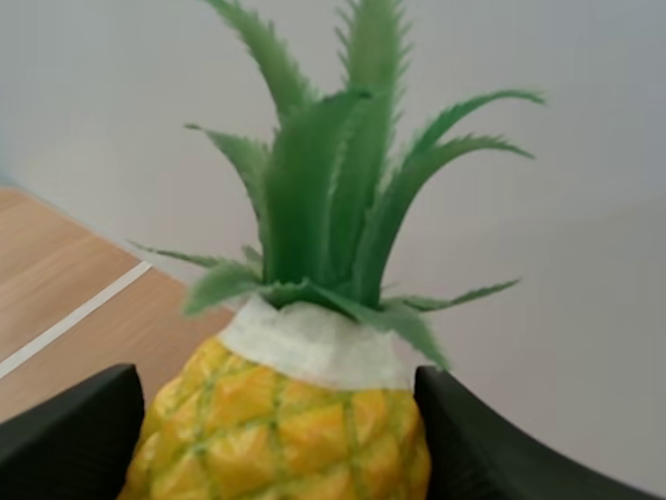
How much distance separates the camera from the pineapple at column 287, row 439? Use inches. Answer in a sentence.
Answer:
The depth of the pineapple at column 287, row 439 is 3.2 in.
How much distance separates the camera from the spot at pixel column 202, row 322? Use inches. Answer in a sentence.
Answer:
The depth of the spot at pixel column 202, row 322 is 17.8 in.
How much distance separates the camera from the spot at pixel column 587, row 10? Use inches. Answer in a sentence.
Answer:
The depth of the spot at pixel column 587, row 10 is 7.9 in.
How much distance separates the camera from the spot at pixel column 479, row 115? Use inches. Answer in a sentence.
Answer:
The depth of the spot at pixel column 479, row 115 is 9.8 in.
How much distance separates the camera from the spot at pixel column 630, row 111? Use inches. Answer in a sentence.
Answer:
The depth of the spot at pixel column 630, row 111 is 8.4 in.
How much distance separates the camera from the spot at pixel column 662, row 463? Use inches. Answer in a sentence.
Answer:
The depth of the spot at pixel column 662, row 463 is 12.1 in.
